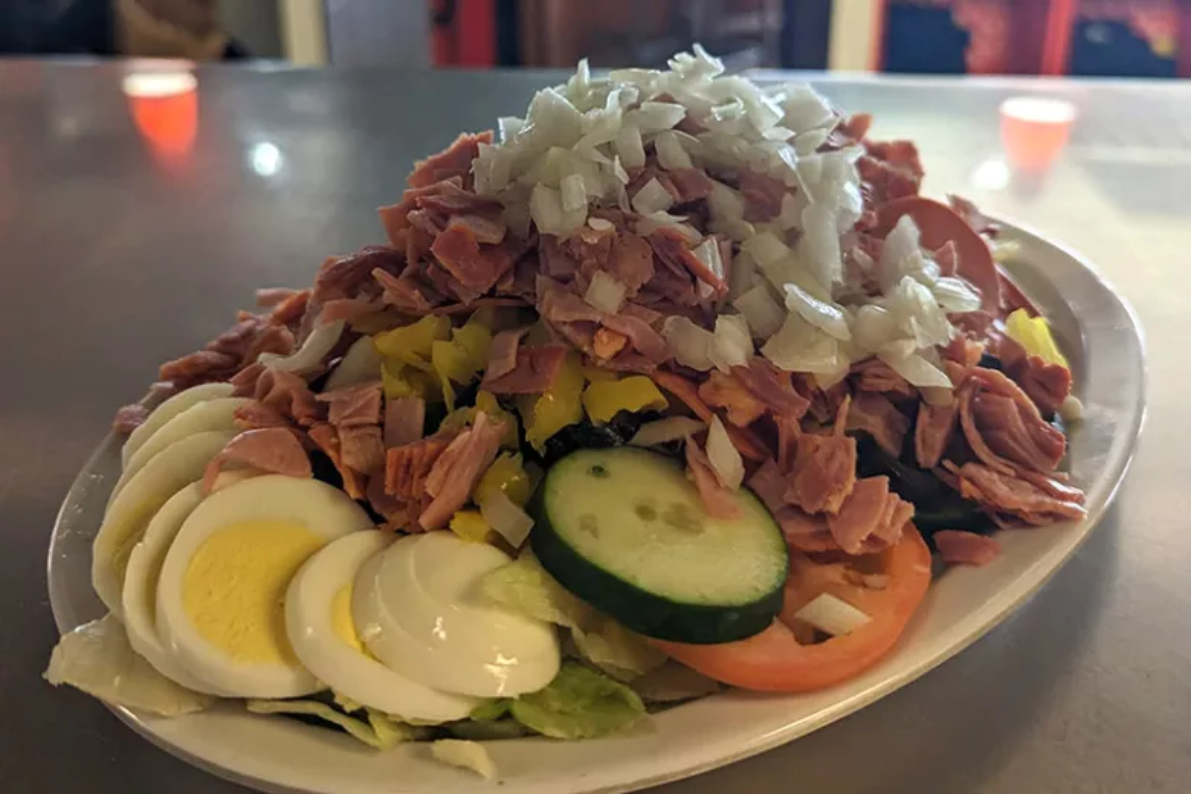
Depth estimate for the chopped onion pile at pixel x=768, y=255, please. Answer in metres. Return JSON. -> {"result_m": 0.39}
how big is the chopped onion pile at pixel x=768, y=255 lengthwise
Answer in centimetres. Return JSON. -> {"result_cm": 11}
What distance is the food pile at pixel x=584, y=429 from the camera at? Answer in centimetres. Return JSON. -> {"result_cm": 38}
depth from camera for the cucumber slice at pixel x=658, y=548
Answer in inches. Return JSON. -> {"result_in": 14}
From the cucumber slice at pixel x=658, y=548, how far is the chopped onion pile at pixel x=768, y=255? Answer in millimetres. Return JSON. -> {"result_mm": 83}
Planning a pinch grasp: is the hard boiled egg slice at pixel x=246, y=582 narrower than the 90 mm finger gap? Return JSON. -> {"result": true}
